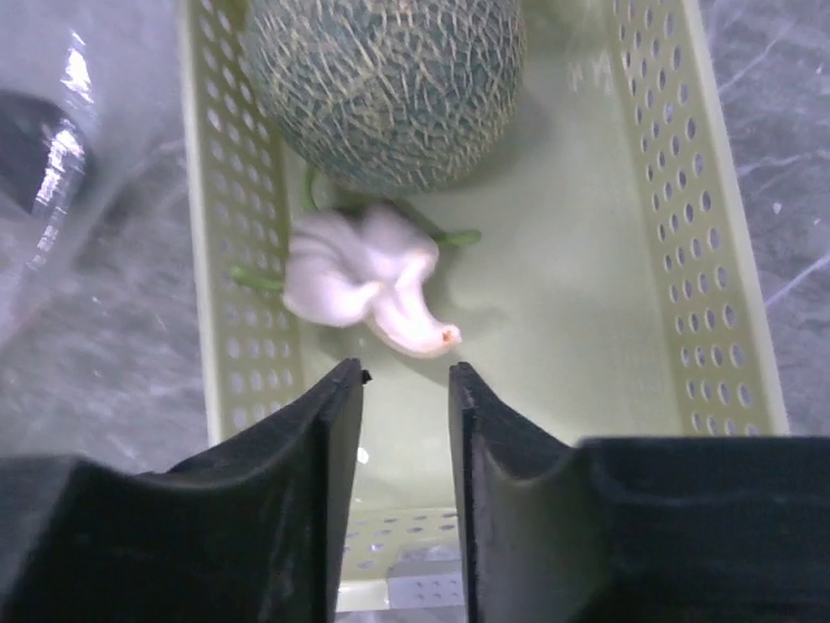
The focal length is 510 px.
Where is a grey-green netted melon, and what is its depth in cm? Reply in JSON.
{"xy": [391, 94], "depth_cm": 17.9}
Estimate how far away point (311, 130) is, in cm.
18.7
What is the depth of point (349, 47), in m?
0.171
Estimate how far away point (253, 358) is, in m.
0.231
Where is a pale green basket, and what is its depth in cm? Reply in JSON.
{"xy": [606, 305], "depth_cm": 26.0}
